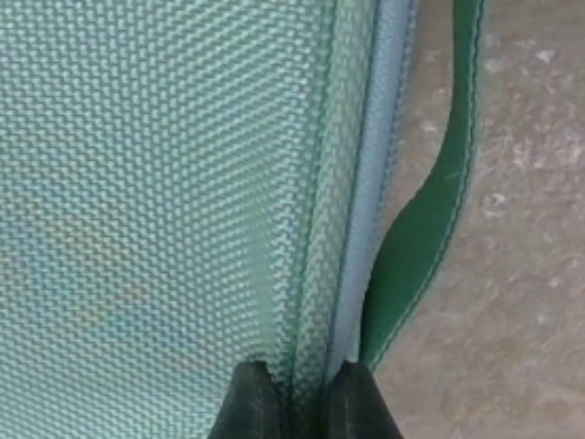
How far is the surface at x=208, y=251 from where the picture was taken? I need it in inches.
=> Roughly 5.6 inches
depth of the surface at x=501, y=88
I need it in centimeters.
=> Roughly 20.8 centimeters
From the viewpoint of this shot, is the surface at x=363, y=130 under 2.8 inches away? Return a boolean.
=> False
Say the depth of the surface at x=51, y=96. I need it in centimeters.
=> Roughly 13.6 centimeters
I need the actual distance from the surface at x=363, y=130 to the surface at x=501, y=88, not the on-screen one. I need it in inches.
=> Roughly 3.6 inches
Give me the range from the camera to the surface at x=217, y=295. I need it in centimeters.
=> Roughly 14.6 centimeters
